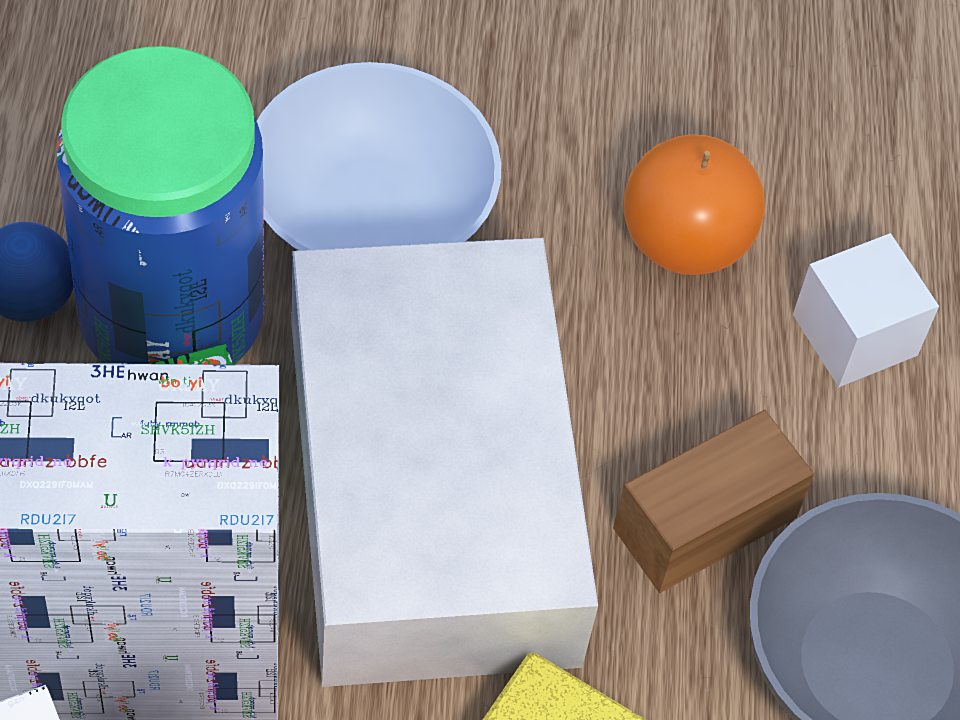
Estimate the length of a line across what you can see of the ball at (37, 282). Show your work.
Real size ≈ 4.1 cm
Edge pixels: (37, 223), (37, 320)
Apparent size = 320 − 223 = 97 px
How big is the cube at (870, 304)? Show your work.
Real size ≈ 5.6 cm
Edge pixels: (811, 342), (918, 275)
Apparent size = √((918 − 811)² + (342 − 275)²) = 126 px
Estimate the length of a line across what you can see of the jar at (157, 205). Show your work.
Real size ≈ 7.8 cm
Edge pixels: (63, 205), (262, 205)
Apparent size = 262 − 63 = 199 px
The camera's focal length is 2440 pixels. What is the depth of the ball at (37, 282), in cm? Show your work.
Depth = focal length × real size / apparent size = 2440 × 4.1 / 97 = 103.1 cm
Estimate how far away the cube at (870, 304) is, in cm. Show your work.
Depth = focal length × real size / apparent size = 2440 × 5.6 / 126 = 108.4 cm
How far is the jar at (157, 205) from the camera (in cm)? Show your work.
Depth = focal length × real size / apparent size = 2440 × 7.8 / 199 = 95.6 cm
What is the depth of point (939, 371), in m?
1.074
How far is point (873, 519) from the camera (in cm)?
100.1
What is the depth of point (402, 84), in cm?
110.3
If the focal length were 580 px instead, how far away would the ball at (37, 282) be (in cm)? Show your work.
Depth = focal length × real size / apparent size = 580 × 4.1 / 97 = 24.5 cm
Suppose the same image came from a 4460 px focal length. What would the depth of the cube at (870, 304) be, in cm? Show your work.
Depth = focal length × real size / apparent size = 4460 × 5.6 / 126 = 198.2 cm
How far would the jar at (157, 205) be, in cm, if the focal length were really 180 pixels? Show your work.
Depth = focal length × real size / apparent size = 180 × 7.8 / 199 = 7.1 cm
